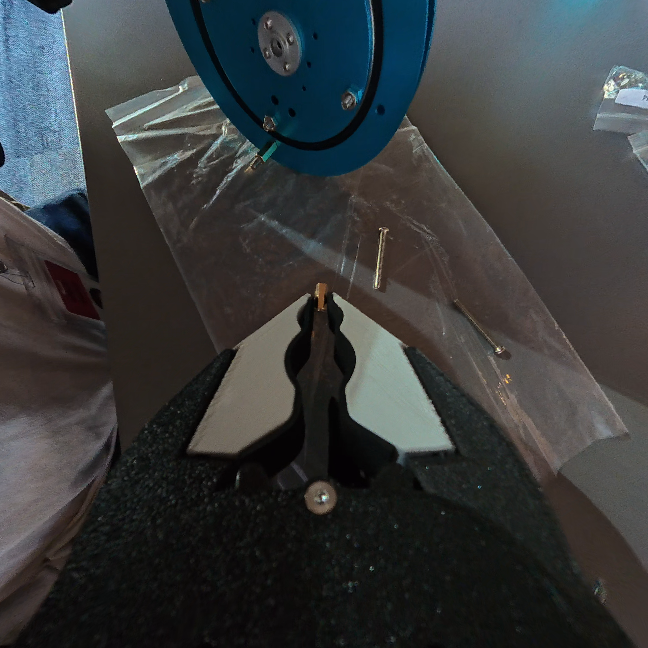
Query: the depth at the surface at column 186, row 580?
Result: ~0.042 m
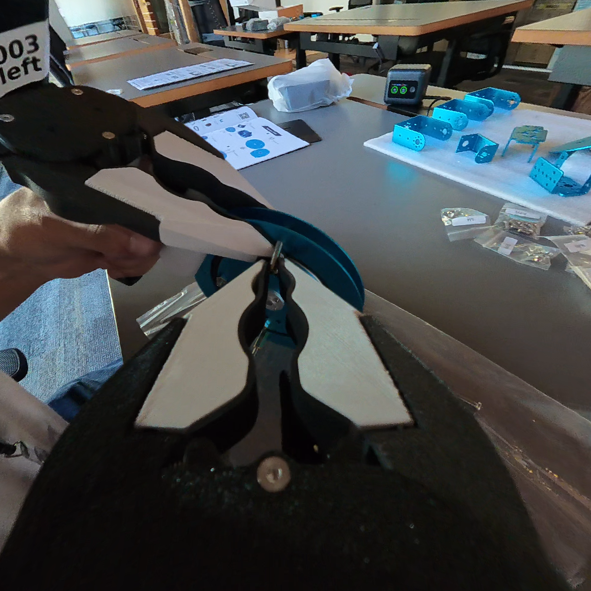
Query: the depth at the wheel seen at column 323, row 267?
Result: ~0.152 m
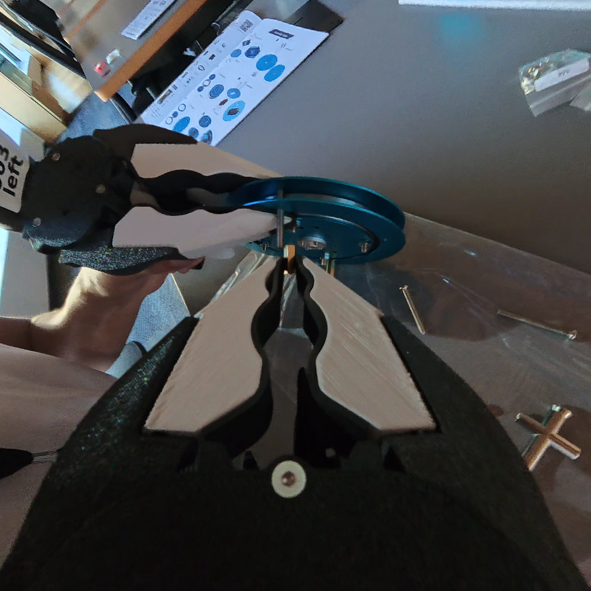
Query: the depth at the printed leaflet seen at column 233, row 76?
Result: ~0.486 m
